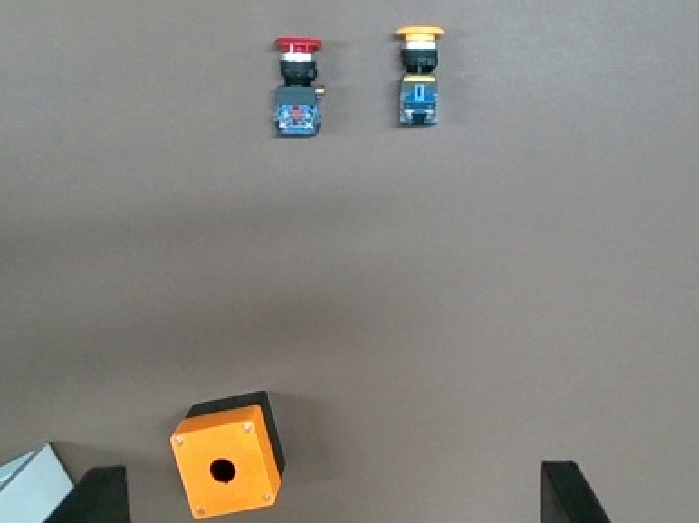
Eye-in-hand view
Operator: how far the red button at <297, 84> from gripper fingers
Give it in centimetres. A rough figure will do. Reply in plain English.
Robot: Distance is 44 cm.
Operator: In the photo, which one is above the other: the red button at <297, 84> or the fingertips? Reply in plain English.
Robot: In the photo, the red button at <297, 84> is above the fingertips.
